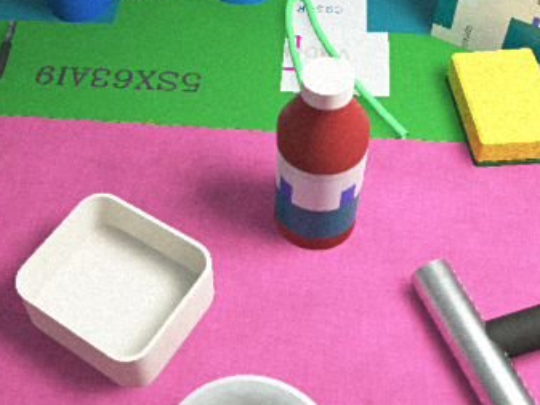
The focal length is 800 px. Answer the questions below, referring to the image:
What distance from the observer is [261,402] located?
1.616ft

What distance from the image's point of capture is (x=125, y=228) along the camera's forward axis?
1.855ft

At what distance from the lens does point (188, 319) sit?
0.516 metres

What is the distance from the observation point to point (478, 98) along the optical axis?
61.3 cm

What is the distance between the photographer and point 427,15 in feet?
2.326
